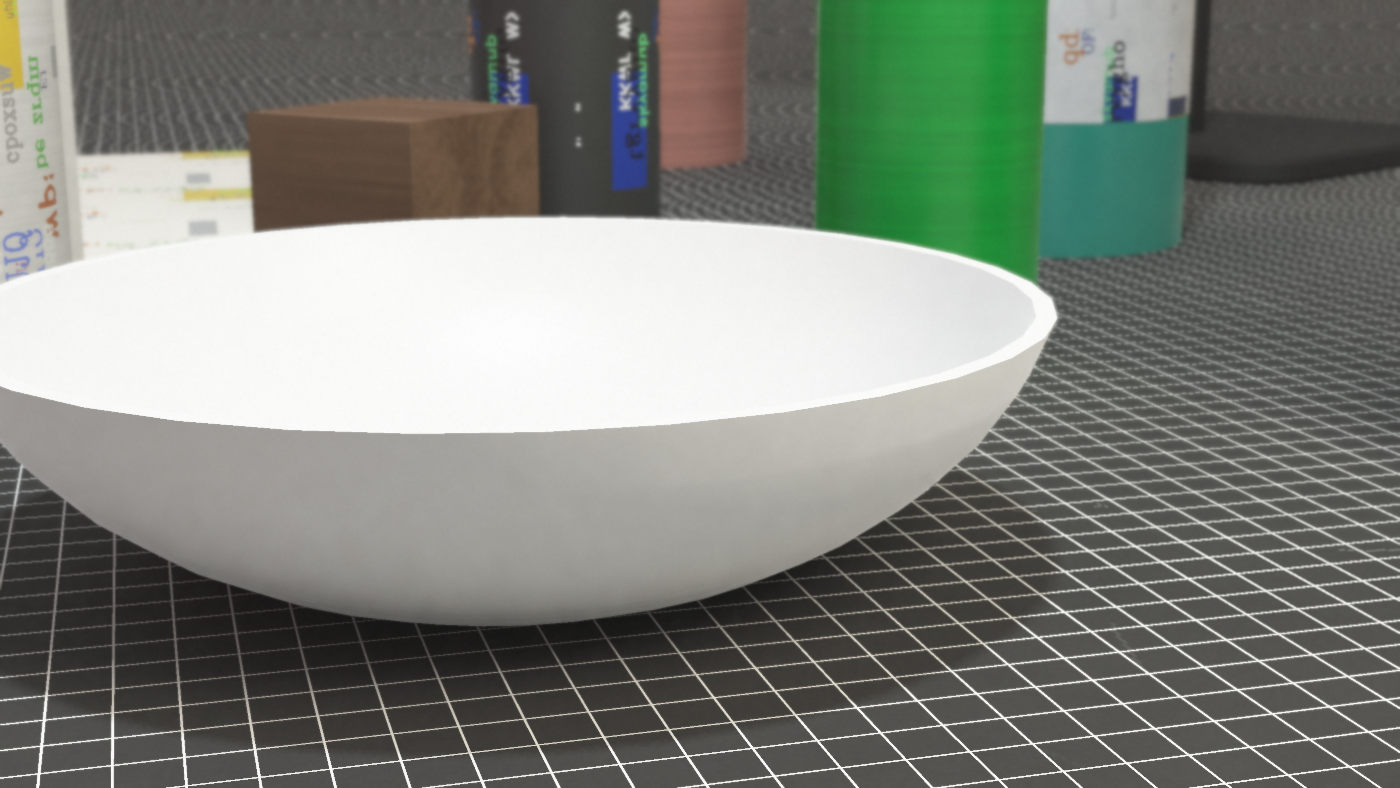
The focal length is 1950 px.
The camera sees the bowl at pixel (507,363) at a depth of 37.1 cm.
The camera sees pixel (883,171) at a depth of 43.0 cm.
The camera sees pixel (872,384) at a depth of 33.9 cm.
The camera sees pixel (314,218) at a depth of 48.0 cm.
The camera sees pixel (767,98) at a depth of 111.4 cm.
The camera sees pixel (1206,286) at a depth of 53.6 cm.
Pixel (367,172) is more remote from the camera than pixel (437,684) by 21.2 cm.
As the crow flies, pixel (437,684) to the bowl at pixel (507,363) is 12.3 cm.
